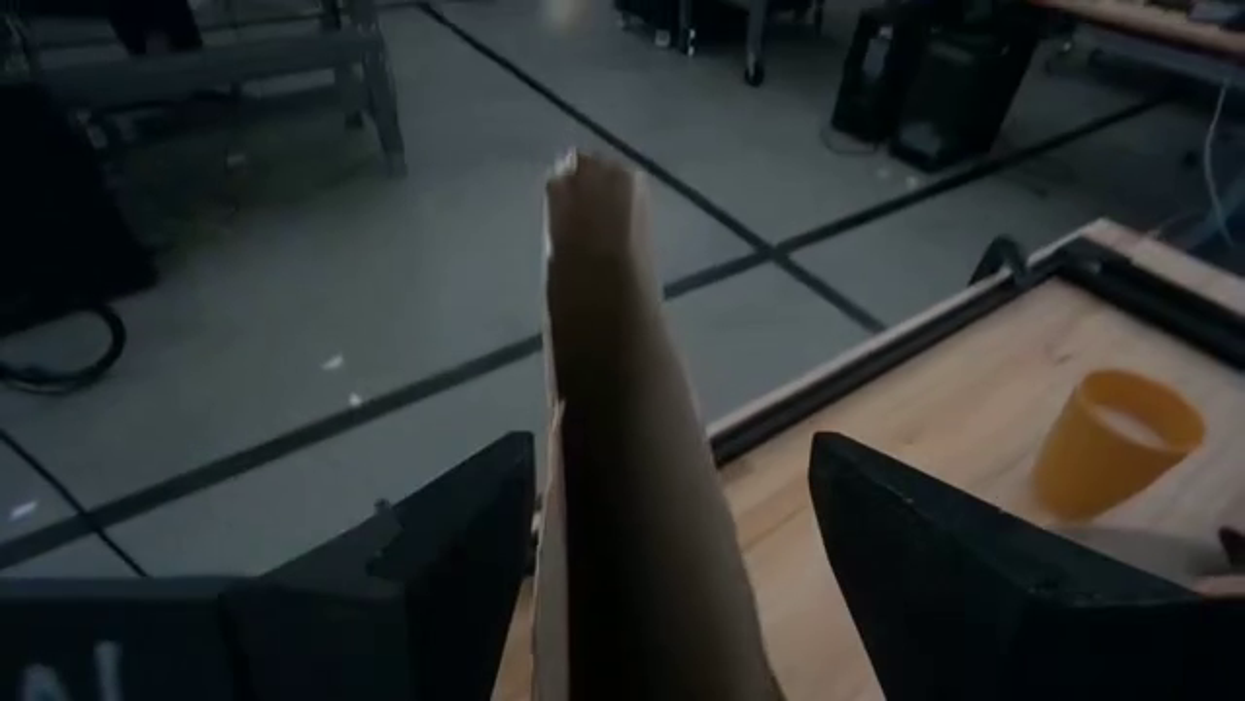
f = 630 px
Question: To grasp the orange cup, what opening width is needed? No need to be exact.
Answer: 83 millimetres

